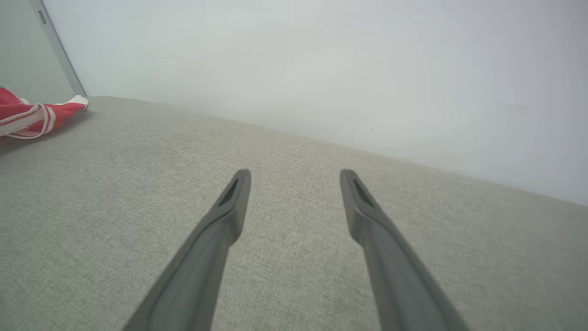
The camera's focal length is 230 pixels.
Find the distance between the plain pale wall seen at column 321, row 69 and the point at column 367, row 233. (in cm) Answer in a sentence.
distance from the plain pale wall seen at column 321, row 69 to the point at column 367, row 233 is roughly 43.7 centimetres

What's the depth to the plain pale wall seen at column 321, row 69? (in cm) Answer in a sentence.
The camera is separated from the plain pale wall seen at column 321, row 69 by 45.9 centimetres.

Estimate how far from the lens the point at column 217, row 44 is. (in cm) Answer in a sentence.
The camera sees the point at column 217, row 44 at a depth of 51.1 centimetres.

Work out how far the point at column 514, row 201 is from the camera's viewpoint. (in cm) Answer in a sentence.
The point at column 514, row 201 sits 27.5 centimetres from the camera.

